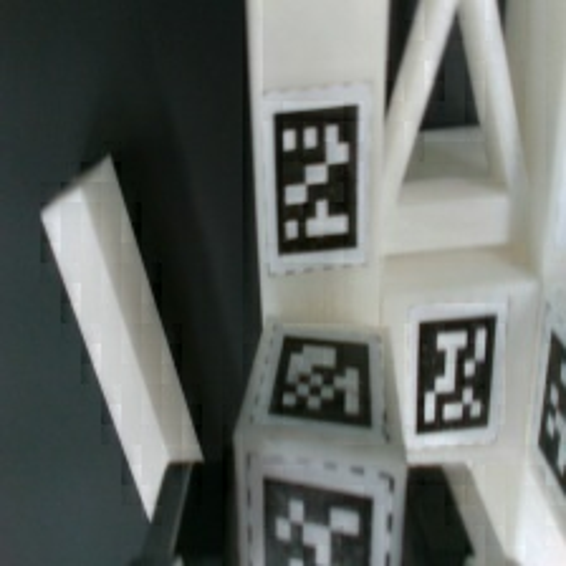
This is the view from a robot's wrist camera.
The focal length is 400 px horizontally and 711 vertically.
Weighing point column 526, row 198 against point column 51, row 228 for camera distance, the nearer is point column 526, row 198.
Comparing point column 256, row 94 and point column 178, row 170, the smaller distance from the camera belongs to point column 256, row 94.
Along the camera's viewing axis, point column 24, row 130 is 197 millimetres out.
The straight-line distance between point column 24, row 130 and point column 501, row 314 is 213 millimetres.
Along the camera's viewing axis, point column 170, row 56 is 189 millimetres out.
